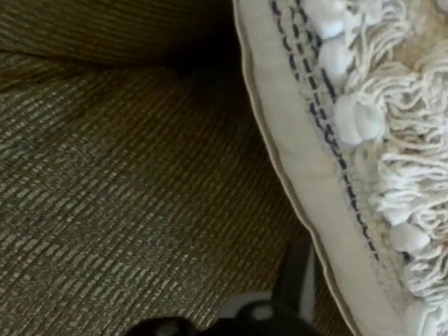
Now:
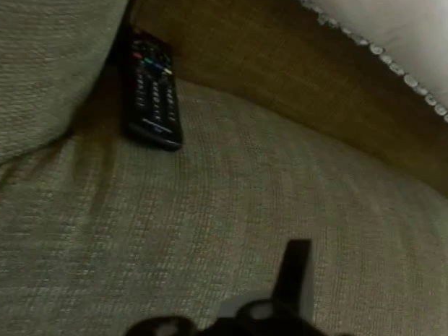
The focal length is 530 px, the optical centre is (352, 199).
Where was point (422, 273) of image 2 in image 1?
out of view
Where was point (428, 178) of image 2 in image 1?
out of view
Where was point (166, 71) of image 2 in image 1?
hidden
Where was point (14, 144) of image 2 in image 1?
[135, 46]
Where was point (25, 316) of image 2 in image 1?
[83, 302]
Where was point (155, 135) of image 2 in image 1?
hidden
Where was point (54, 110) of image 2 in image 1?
[200, 18]
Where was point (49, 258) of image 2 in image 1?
[140, 221]
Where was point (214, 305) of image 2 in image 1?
out of view
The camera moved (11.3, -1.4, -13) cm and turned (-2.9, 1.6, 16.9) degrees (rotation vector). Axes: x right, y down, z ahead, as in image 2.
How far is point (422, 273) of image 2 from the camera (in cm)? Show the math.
Match in image 1: out of view, so can't triangulate
Depth by eye ≈ 60.0 cm
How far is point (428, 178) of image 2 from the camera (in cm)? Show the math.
Match in image 1: out of view, so can't triangulate
Depth by eye ≈ 76.3 cm
